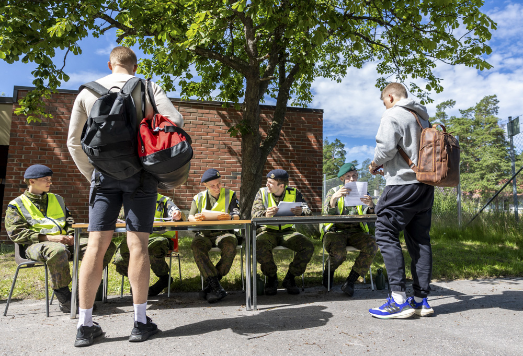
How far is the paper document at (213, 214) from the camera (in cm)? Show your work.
Endpoints: (201, 210), (225, 213)
True size ~ 26.7 cm
Size in the image = sqrt((225 - 201)**2 + (213 - 210)**2) = 24 px
Focal length ~ 370 px
Depth = focal length * true size / size in the image = 370 * 26.7 / 24 = 411.6 cm
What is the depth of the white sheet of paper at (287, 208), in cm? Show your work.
Endpoints: (274, 216), (301, 202)
True size ~ 33.6 cm
Size in the image = sqrt((301 - 274)**2 + (216 - 202)**2) = 30 px
Depth = focal length * true size / size in the image = 370 * 33.6 / 30 = 414.4 cm
